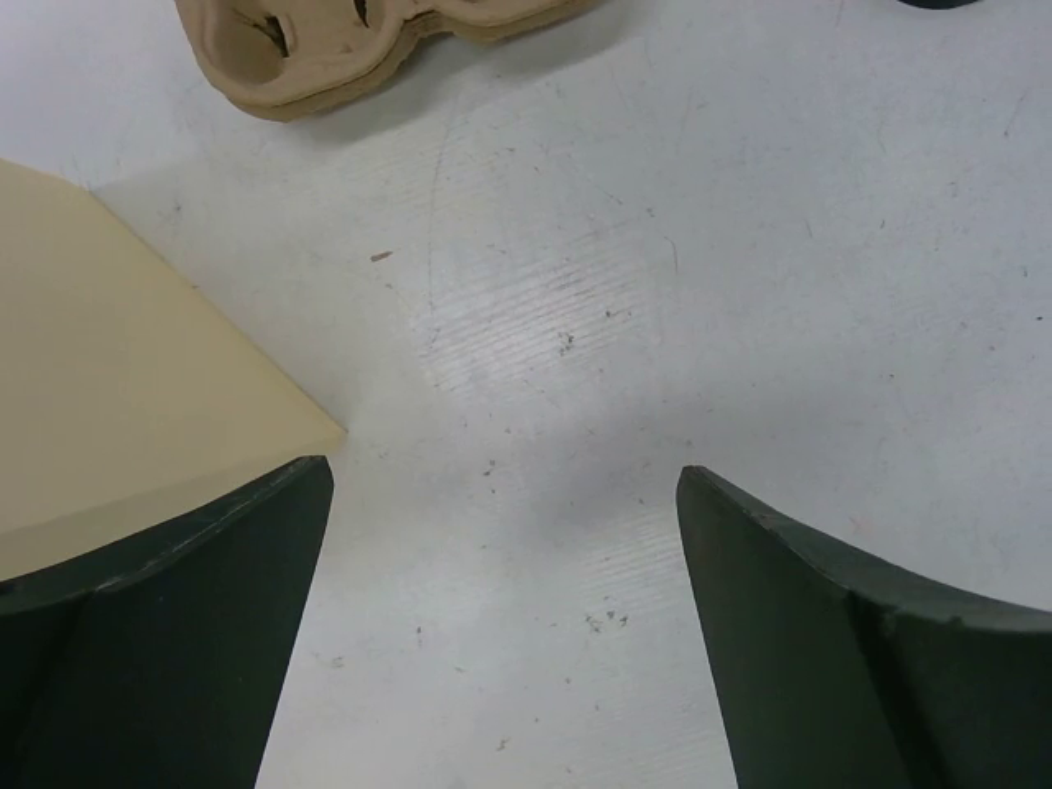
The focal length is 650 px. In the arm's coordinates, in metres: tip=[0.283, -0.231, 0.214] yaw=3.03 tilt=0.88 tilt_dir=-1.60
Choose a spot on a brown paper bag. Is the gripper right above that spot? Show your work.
Brown paper bag: at (99, 378)
Going straight down, the gripper lands at: (554, 429)
Gap right in the image ≈ -0.151 m
Gap up in the image ≈ 0.022 m
Image right, in the arm's axes = (cos(yaw), sin(yaw)) = (cos(3.03), sin(3.03)) = (-0.994, 0.111)
Image up, in the arm's axes = (-sin(yaw), cos(yaw)) = (-0.111, -0.994)
Move = gap right · image right + gap up · image up = -0.151 · (-0.994, 0.111) + 0.022 · (-0.111, -0.994) = (0.148, -0.039) m
Target = tip + move = (0.283, -0.231) + (0.148, -0.039) = (0.431, -0.270) m
Distance to move = √(0.148² + (-0.039)²) = 0.153 m
Lined up (within 0.02 m)? 0.153 ≥ 0.02, so no
